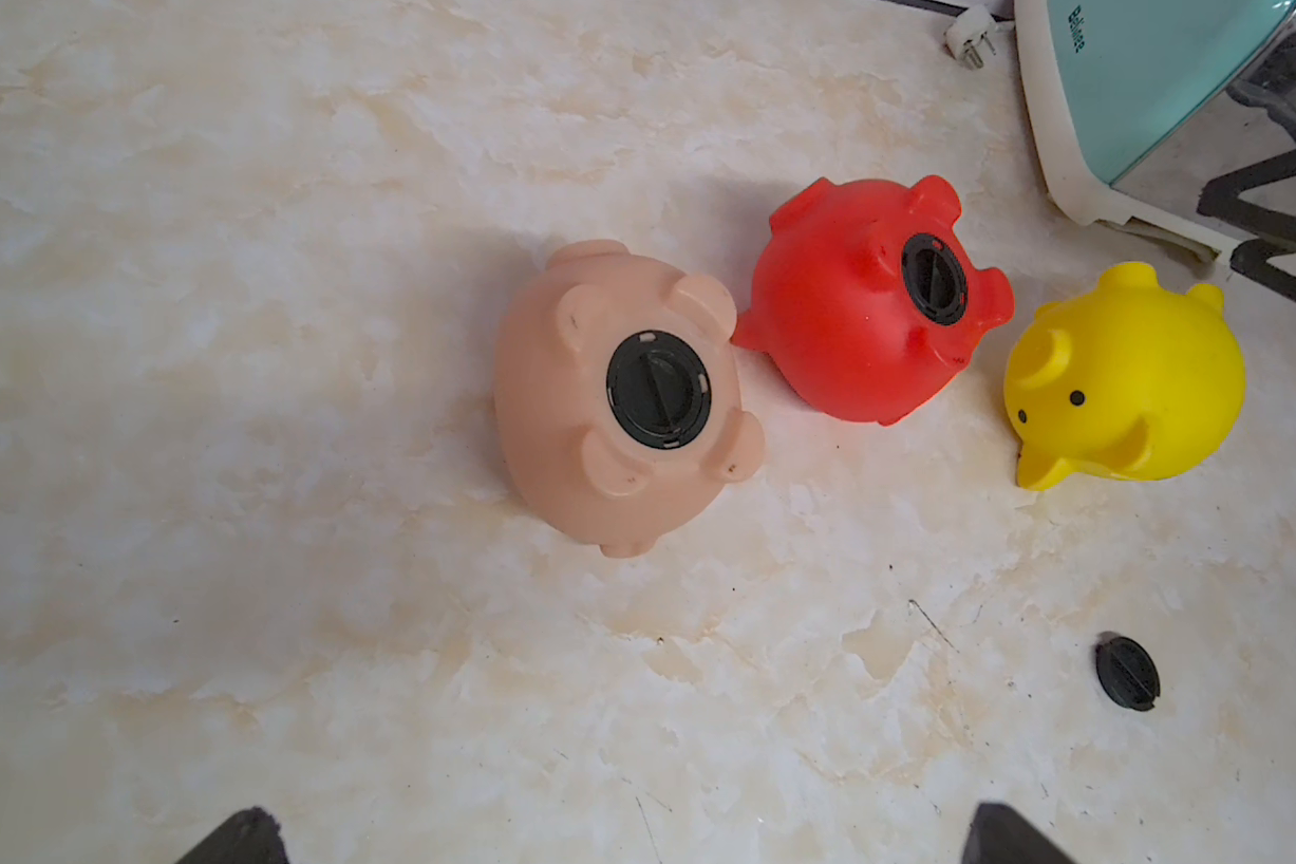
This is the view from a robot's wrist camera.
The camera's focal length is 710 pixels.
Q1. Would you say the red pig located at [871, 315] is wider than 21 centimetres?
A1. no

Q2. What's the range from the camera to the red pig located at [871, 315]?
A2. 32.4 centimetres

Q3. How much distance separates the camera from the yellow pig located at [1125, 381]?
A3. 36.2 centimetres

